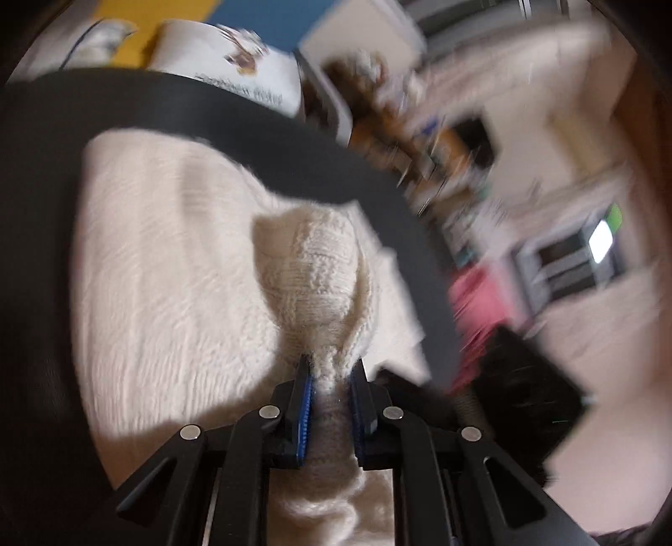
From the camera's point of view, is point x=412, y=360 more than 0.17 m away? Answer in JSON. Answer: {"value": true}
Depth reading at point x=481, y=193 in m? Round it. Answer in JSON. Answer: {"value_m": 2.4}
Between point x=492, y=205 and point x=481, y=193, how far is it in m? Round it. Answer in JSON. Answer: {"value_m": 0.2}
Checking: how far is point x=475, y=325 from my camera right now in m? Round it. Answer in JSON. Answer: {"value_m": 0.9}
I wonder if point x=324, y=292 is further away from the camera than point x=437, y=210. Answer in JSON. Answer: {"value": false}
